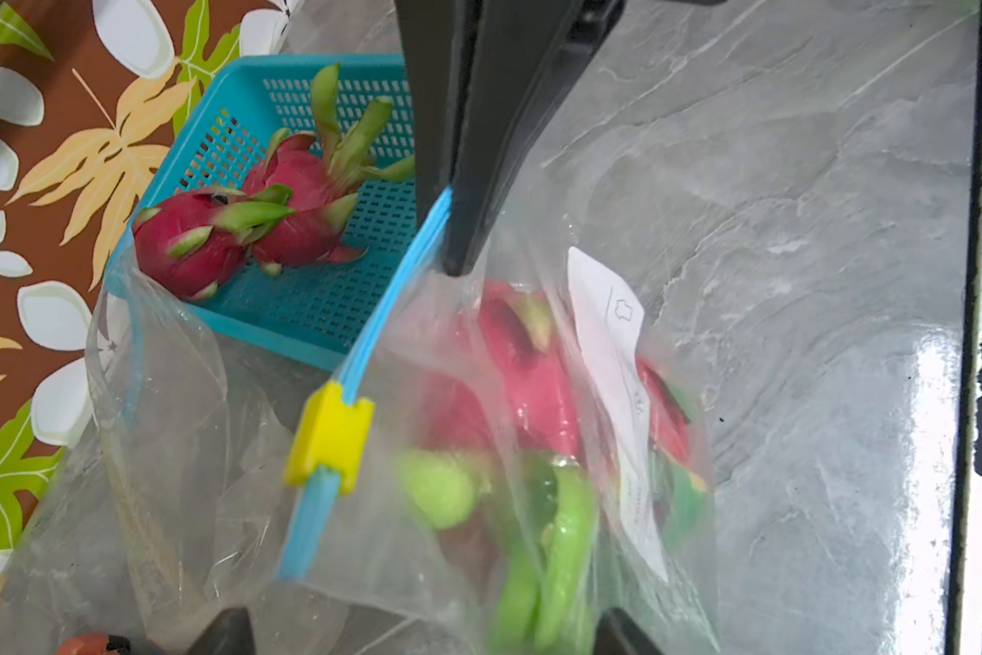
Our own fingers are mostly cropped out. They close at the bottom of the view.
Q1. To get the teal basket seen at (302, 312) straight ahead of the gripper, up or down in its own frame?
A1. down

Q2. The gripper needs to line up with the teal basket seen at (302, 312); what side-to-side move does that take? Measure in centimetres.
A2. left 11.4

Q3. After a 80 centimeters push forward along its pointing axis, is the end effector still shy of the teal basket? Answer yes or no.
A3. No

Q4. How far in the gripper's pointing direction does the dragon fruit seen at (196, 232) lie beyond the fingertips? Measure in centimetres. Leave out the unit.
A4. 35.4

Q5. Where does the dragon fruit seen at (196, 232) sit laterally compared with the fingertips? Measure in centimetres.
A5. left 17.7

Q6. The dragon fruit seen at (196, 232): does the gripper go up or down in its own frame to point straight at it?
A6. down

